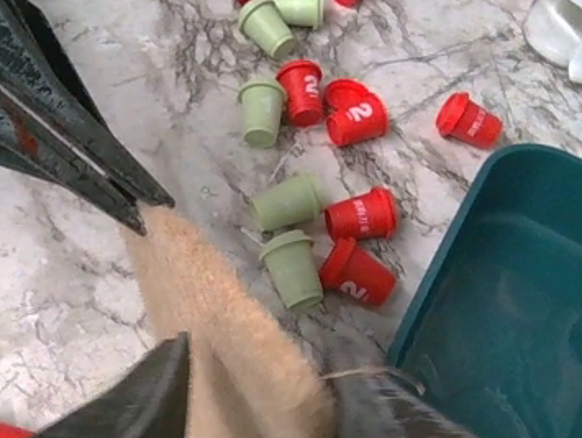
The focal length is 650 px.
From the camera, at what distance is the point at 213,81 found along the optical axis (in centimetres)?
51.6

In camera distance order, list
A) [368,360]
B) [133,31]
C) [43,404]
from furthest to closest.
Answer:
[133,31], [368,360], [43,404]

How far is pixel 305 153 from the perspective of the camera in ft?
1.600

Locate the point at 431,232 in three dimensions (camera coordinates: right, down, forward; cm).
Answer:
(10.0, 1.0, 46.4)

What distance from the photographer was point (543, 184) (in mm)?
452

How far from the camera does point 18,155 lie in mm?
149

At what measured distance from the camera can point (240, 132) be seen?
49.0 centimetres

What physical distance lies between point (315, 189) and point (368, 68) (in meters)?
0.175

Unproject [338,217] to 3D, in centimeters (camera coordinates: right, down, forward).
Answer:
(3.1, 0.0, 42.8)

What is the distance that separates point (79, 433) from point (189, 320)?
0.259 feet

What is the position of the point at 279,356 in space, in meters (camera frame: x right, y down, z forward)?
(-0.002, 0.028, 0.128)

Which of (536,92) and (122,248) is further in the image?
(536,92)

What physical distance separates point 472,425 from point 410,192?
177 mm

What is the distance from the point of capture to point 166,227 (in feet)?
0.519

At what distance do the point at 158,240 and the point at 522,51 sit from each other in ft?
1.734

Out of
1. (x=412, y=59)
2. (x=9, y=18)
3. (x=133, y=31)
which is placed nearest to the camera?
(x=9, y=18)

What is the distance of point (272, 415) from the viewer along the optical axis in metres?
0.132

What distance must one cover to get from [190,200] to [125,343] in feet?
0.375

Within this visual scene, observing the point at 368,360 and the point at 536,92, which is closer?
the point at 368,360

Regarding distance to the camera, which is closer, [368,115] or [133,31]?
[368,115]

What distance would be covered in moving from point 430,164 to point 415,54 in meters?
0.125

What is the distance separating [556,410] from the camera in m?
0.393

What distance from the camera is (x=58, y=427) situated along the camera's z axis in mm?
89
